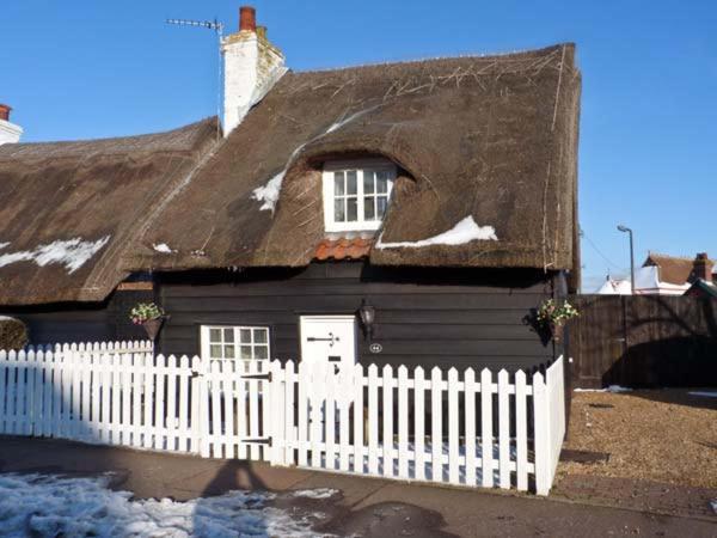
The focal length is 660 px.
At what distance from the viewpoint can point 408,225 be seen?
29.1 feet

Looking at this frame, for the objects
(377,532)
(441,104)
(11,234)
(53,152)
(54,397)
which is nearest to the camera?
(377,532)

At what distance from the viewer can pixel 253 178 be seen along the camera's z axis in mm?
11156

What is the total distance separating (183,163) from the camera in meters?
15.2

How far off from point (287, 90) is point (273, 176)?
3793 millimetres

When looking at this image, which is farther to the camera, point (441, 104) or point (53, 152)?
point (53, 152)

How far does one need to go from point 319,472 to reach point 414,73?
8500 mm

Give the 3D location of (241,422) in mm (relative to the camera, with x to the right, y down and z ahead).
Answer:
(-1375, 1812, 7812)

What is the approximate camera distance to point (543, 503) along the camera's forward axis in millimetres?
6031

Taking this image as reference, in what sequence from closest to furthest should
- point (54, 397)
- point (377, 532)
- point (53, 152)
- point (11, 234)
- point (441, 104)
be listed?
point (377, 532) → point (54, 397) → point (441, 104) → point (11, 234) → point (53, 152)

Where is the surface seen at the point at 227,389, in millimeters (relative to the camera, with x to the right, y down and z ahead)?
(-1552, 1424, 7852)

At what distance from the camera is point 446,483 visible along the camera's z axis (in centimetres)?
665

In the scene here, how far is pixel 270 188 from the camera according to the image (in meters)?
10.5

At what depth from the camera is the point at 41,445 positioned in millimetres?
8695

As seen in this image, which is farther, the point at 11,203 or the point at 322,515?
the point at 11,203

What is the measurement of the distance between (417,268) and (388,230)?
751 millimetres

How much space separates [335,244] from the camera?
31.6 ft

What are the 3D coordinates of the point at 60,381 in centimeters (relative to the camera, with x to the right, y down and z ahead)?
(-413, 156, 917)

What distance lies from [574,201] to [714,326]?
6.78 meters

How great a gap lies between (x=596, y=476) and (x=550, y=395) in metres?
1.36

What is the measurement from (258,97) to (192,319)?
17.3 ft

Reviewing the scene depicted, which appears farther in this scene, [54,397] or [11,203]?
[11,203]

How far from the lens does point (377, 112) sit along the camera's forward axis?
11.5m
